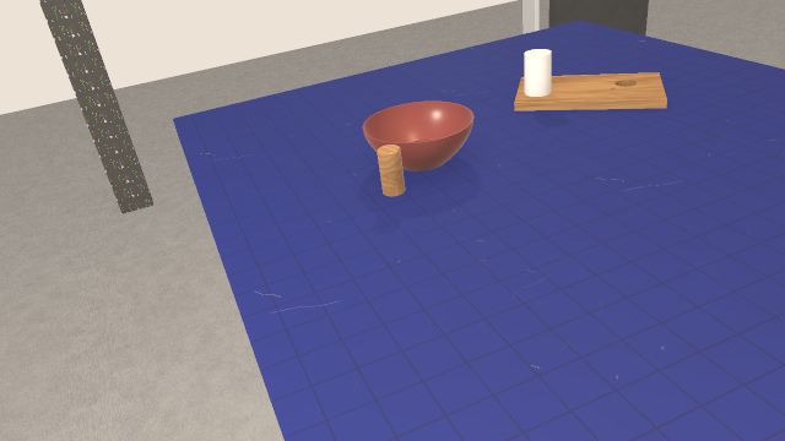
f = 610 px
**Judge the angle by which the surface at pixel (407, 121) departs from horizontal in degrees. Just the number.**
59

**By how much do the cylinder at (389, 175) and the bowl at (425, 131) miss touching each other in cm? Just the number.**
0.5

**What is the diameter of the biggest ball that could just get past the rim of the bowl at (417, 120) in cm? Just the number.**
11.9

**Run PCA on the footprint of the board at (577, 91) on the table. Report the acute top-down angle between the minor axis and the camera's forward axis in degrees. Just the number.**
15

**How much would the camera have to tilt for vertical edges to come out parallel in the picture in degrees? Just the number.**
30

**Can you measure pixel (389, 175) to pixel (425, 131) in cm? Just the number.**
13.3

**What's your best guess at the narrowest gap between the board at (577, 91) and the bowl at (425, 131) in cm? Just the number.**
11.7

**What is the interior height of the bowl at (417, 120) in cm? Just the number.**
3.9

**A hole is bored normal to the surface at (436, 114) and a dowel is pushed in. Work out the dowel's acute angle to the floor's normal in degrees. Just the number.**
65

